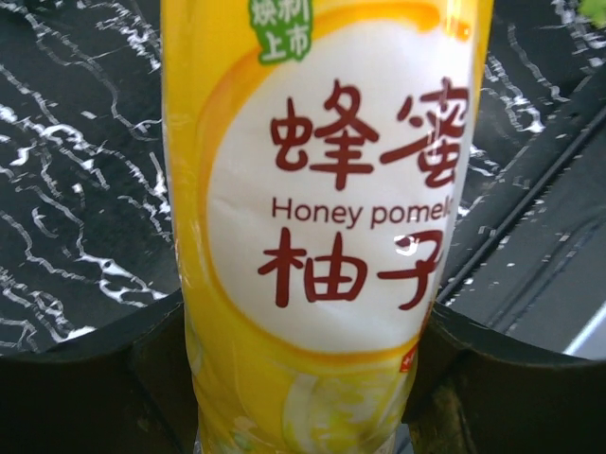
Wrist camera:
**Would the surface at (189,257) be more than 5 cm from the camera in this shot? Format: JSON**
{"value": true}

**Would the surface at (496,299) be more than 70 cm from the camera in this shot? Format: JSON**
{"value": false}

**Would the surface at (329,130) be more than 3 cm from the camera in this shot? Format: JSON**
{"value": true}

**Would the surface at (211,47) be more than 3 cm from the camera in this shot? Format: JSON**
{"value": true}

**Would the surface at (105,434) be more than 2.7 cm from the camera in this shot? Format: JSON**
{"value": true}

